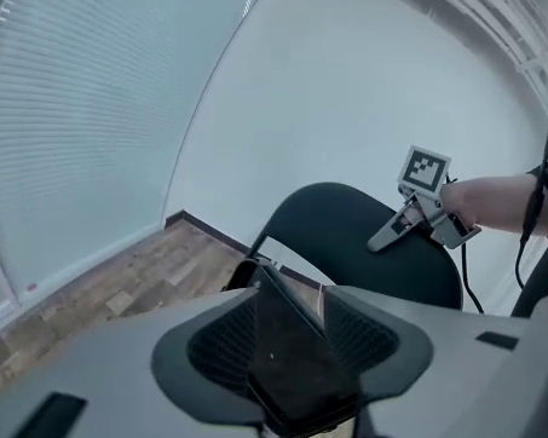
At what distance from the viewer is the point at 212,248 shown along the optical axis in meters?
1.56

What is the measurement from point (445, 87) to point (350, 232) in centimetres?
173.7

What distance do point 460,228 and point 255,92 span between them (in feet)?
4.52

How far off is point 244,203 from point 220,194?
0.22 meters

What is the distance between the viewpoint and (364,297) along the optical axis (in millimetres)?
72

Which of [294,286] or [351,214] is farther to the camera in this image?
[294,286]

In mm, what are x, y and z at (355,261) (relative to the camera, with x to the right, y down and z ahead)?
(147, 81, 312)

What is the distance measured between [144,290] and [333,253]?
1.09m

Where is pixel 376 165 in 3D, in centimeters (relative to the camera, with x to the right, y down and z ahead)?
(77.9, -40.3, 121.5)

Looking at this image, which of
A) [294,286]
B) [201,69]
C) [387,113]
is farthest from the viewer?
[294,286]

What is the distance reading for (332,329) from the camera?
8.9 cm

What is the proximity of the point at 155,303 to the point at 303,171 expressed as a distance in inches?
50.38

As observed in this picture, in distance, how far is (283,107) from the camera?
3.784ft

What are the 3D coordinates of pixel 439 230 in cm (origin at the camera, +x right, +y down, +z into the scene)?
(24.7, 2.3, 21.2)

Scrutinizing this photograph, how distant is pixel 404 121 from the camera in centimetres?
106.2

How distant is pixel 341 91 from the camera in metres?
1.06

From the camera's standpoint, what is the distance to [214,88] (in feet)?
3.61

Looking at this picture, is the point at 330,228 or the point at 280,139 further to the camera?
the point at 280,139

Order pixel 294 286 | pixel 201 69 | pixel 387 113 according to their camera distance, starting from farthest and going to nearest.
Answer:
pixel 294 286
pixel 387 113
pixel 201 69

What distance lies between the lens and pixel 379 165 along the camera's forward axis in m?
1.21

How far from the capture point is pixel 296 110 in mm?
1154

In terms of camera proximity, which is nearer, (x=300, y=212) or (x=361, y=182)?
(x=300, y=212)

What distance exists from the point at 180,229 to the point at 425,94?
2337mm
